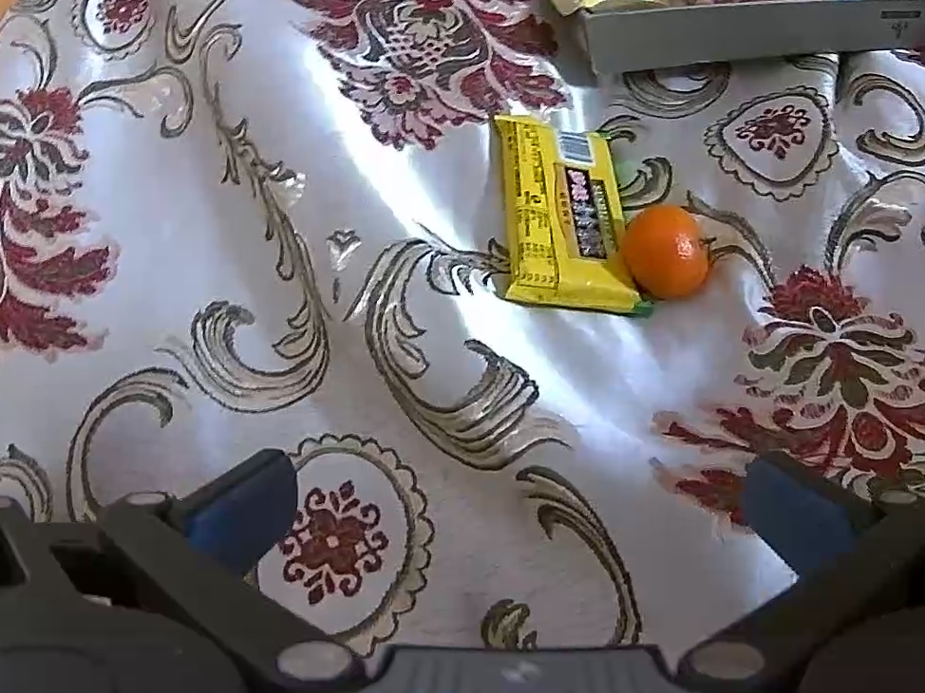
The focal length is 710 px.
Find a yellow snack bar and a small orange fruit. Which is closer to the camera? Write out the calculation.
Yellow snack bar: at (561, 180), depth ≈ 29.9 cm
Small orange fruit: at (667, 262), depth ≈ 26.9 cm
Depths: 26.9 < 29.9
Answer: small orange fruit
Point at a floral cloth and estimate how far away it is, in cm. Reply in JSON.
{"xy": [197, 223], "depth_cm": 28.0}
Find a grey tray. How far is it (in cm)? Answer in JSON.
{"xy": [640, 39], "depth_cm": 33.5}
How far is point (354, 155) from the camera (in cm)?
27.2
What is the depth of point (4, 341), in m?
0.205
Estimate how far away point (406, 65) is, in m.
0.338
